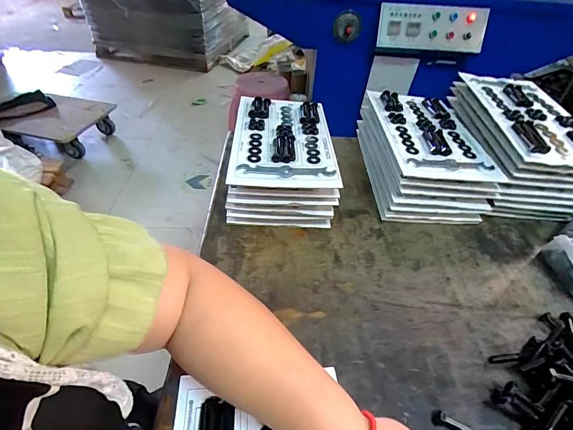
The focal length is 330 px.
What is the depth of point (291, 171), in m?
0.557
